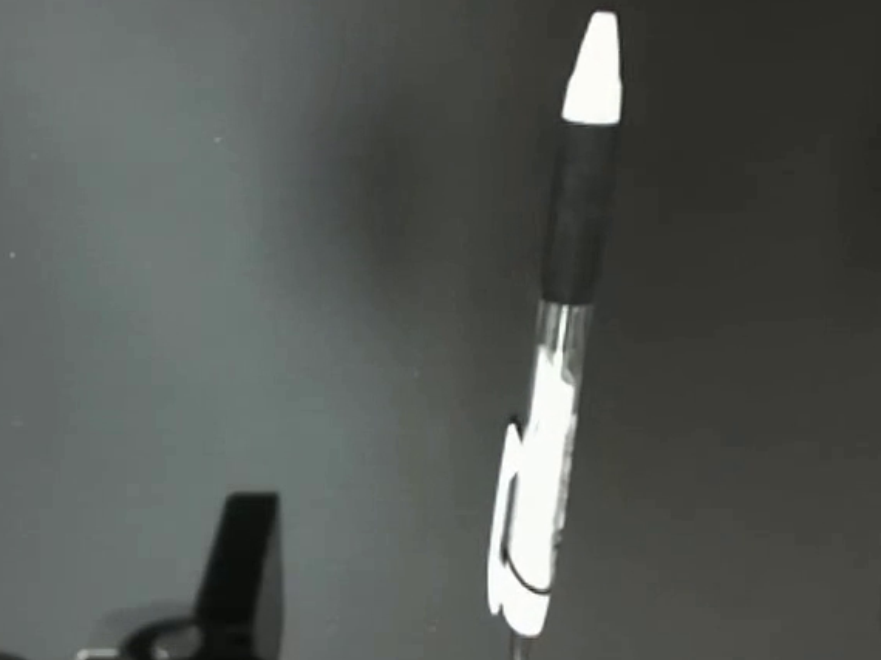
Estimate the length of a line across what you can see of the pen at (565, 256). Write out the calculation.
Physical size ~ 13.8 cm
Edge pixels: (511, 635), (601, 11)
Size in the image = sqrt((601 - 511)**2 + (635 - 11)**2) = 630 px
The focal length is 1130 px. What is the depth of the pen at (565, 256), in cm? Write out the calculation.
Distance = focal length * physical size / size in the image = 1130 * 13.8 / 630 = 24.8 cm
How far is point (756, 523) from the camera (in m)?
0.257
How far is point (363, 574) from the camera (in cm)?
26.5
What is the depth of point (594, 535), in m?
0.259
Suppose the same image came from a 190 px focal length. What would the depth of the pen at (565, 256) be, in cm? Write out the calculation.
Distance = focal length * physical size / size in the image = 190 * 13.8 / 630 = 4.2 cm
